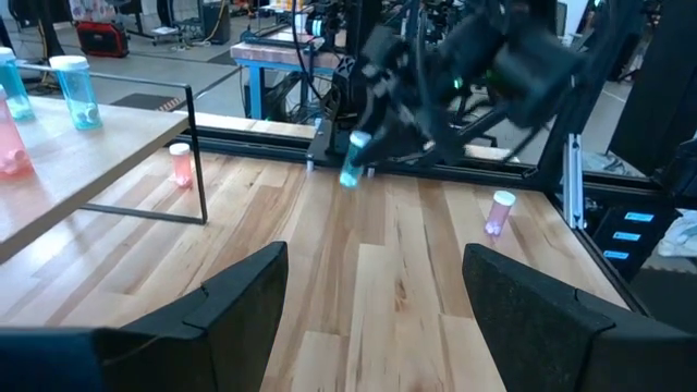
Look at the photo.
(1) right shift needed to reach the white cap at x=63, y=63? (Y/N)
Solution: N
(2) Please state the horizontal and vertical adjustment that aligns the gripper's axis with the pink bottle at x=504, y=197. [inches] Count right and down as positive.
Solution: (7.7, 4.1)
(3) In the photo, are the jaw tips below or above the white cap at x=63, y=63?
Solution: below
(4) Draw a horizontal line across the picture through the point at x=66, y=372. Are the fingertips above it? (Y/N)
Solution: Y
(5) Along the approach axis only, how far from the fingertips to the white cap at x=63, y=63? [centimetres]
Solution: 23.4
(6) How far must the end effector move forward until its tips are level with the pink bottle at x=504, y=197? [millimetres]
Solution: 351
